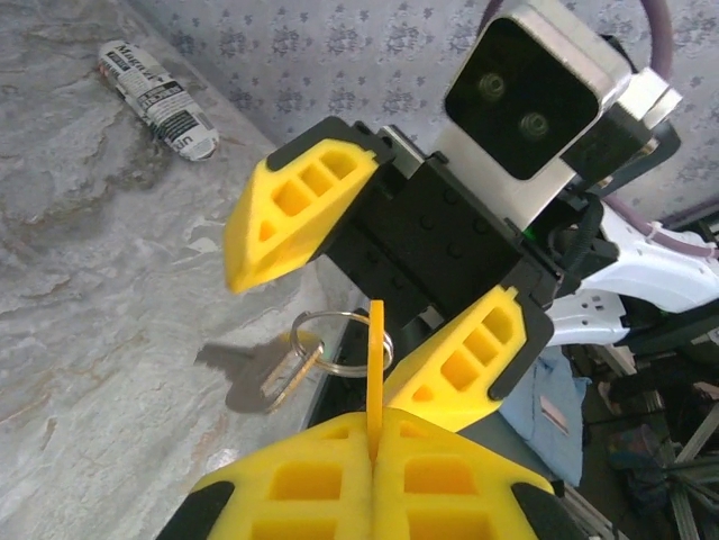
In the photo, does the hanging metal key lie right or left of the rolled printed wrapper?
=> Right.
Does the width of the rolled printed wrapper exceed 100 mm?
=> Nope.
If the robot picked up the rolled printed wrapper, which way would it have to carry it in the image to reach the hanging metal key, down or up?
=> Down.
